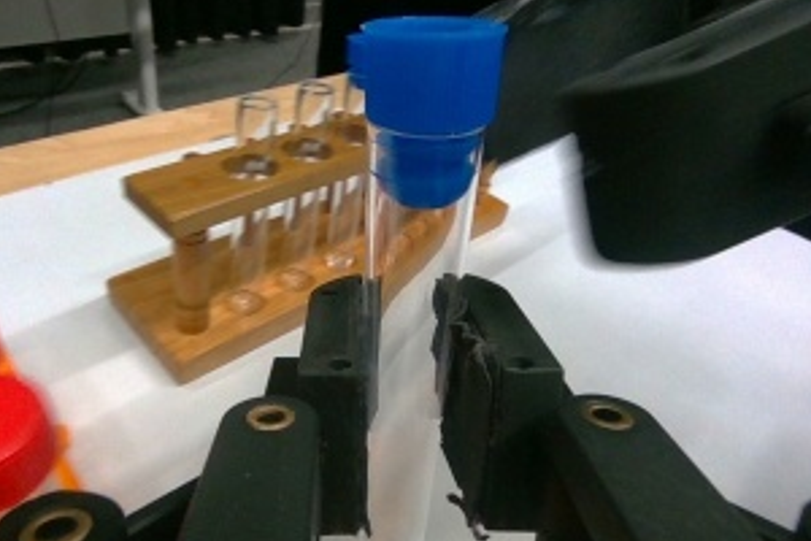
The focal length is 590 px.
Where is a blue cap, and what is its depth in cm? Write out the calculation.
Pixel: (425, 60)
Edges: (427, 17), (427, 206)
Apparent span = 206 - 17 = 189 px
True span: about 1.9 cm
Distance from the camera = focal length * true span / apparent span = 590 * 1.9 / 189 = 5.9 cm
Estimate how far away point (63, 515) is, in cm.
6.1
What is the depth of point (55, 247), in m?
0.316
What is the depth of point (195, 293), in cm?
24.7
